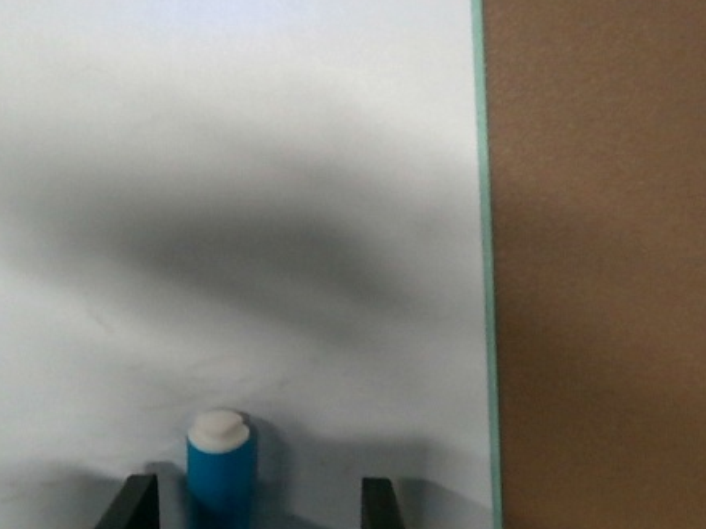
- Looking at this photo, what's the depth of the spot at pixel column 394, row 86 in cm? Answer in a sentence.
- It's 14.9cm away.
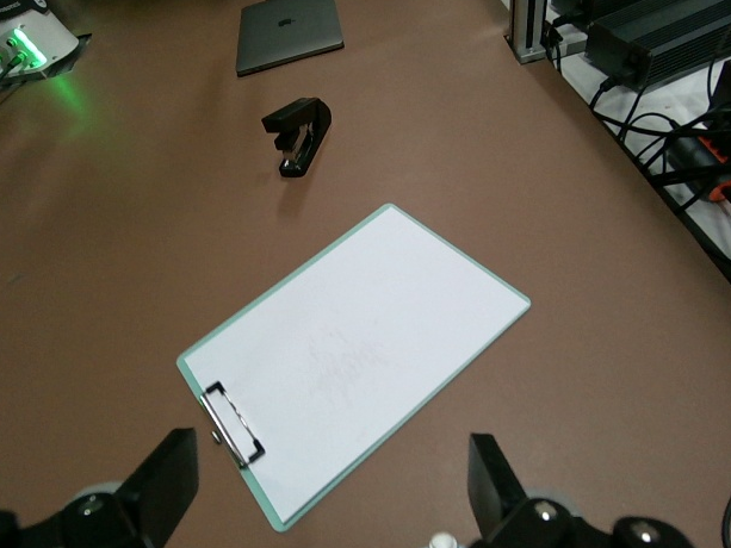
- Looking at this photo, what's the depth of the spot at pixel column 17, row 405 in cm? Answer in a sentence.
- It's 50.5cm away.
